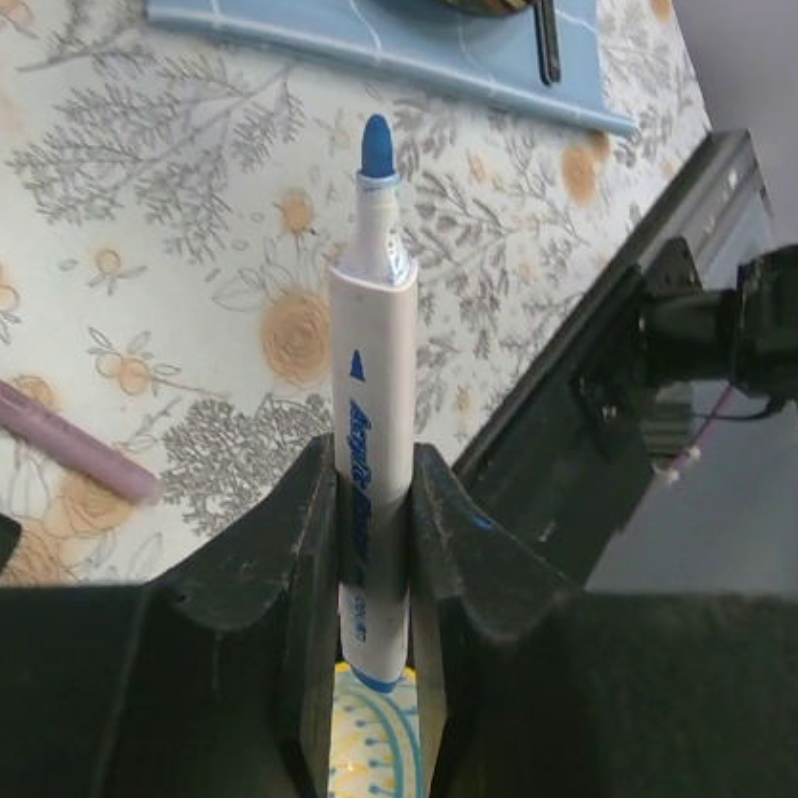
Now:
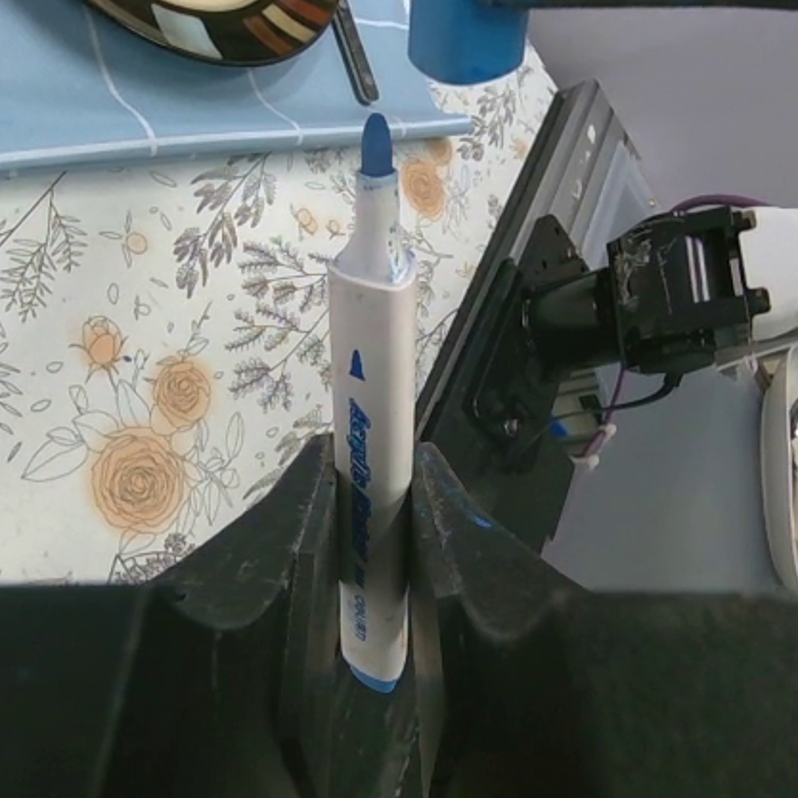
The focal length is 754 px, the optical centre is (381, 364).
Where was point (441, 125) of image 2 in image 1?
[609, 120]
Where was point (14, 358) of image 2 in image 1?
[229, 199]
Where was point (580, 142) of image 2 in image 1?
[721, 183]
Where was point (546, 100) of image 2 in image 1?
[699, 135]
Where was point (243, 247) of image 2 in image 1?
[423, 173]
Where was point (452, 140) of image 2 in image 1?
[611, 141]
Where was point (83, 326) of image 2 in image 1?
[286, 192]
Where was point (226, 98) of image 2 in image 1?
[438, 40]
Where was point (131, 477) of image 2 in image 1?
[293, 333]
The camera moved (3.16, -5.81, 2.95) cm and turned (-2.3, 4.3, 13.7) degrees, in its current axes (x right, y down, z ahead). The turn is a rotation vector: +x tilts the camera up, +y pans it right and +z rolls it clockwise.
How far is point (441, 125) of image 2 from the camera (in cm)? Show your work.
Same point in image 1: (609, 120)
Lens distortion: small
With the camera's turn undone = (609, 120) rotated by (2.3, -4.3, -13.7) degrees = (485, 50)
Shift in y = 50 - 125 = -75 px
Pixels from centre = 50 - 364 = -314 px
Depth = (focal length · move down - pixels from centre · move ahead) / shift = (754 · (-5.81) - (-314) · 2.95) / (-75) = (-4380.74 - (-926.3)) / (-75) = -3454.44 / (-75) = 46.1 cm
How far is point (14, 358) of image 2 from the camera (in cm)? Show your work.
Same point in image 1: (229, 199)
Lens distortion: small
With the camera's turn undone = (229, 199) rotated by (2.3, -4.3, -13.7) degrees = (128, 213)
Shift in y = 213 - 358 = -145 px
Pixels from centre = 213 - 364 = -151 px
Depth = (focal length · move down - pixels from centre · move ahead) / shift = (754 · (-5.81) - (-151) · 2.95) / (-145) = (-4380.74 - (-445.45)) / (-145) = -3935.29 / (-145) = 27.1 cm
